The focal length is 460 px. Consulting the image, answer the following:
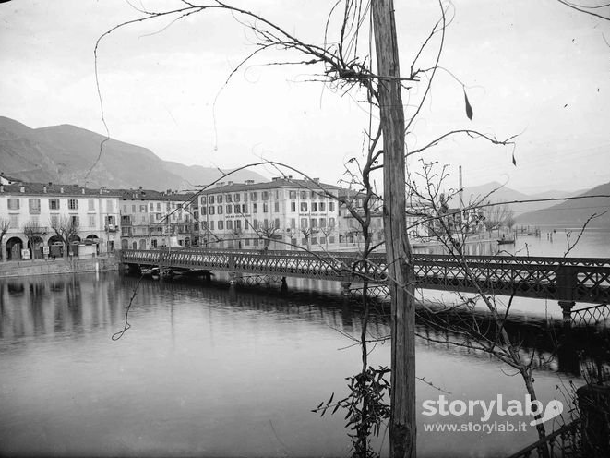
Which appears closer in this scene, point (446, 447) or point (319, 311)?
point (446, 447)

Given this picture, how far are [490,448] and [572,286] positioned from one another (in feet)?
26.6

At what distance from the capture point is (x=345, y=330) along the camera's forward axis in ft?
56.8

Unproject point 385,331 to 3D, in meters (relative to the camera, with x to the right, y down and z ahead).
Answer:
(2.93, 3.73, 16.72)

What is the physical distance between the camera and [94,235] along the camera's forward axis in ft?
163

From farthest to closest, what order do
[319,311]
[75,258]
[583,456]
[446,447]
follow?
1. [75,258]
2. [319,311]
3. [446,447]
4. [583,456]

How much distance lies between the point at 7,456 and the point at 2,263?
3554 centimetres

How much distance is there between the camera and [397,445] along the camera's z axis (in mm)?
1999

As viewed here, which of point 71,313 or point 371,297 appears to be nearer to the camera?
point 371,297

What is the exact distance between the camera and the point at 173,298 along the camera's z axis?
26688mm

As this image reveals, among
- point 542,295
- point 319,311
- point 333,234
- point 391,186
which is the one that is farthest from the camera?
point 333,234

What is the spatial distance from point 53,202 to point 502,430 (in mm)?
48004

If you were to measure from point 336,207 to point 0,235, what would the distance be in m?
35.2

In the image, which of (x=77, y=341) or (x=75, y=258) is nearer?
(x=77, y=341)

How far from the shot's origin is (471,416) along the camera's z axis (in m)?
10.0

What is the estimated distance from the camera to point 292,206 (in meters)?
53.3

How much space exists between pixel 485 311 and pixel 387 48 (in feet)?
61.9

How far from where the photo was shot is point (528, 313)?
1888 centimetres

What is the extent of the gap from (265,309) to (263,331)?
4.74m

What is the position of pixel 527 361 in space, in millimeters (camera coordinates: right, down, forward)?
(6424, 3828, 13267)

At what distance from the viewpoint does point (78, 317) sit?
2126 centimetres

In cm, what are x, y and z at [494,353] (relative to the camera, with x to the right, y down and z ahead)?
(101, 67, 246)

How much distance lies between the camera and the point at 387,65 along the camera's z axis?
1996mm
